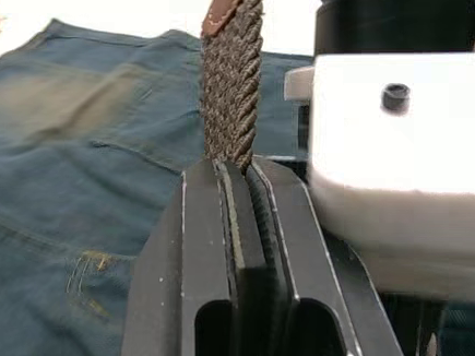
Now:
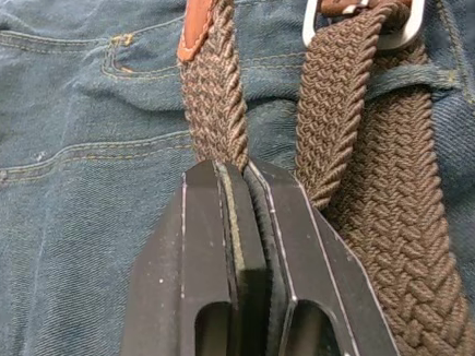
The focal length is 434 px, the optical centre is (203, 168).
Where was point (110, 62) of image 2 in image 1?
[77, 287]
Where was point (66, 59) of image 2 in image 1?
[24, 256]
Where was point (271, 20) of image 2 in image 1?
hidden
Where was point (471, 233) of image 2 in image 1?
out of view
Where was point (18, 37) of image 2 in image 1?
out of view
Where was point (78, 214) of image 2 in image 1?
out of view
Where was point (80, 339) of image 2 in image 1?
out of view
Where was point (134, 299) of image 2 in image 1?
on the gripper
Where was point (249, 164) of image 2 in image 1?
on the gripper
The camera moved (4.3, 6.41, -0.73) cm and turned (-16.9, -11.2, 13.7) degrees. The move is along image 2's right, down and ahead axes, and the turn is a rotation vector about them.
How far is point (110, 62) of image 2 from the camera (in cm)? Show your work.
Match in image 1: (77, 287)
Lens distortion: small
Corrected for the turn = (77, 287) rotated by (16.9, 11.2, -13.7) degrees = (183, 170)
Disparity in y = 170 - 62 = 108 px
Pixels from centre = 170 - 168 = 2 px
Depth = (focal length * move down - pixels from centre * move ahead) / disparity = (434 * 6.41 - 2 * (-0.73)) / 108 = (2781.94 - (-1.46)) / 108 = 2783.4 / 108 = 25.8 cm
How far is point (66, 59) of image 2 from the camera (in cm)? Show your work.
Match in image 1: (24, 256)
Lens distortion: small
Corrected for the turn = (24, 256) rotated by (16.9, 11.2, -13.7) degrees = (129, 153)
Disparity in y = 153 - 59 = 94 px
Pixels from centre = 153 - 168 = -15 px
Depth = (focal length * move down - pixels from centre * move ahead) / disparity = (434 * 6.41 - (-15) * (-0.73)) / 94 = (2781.94 - 10.95) / 94 = 2770.99 / 94 = 29.5 cm
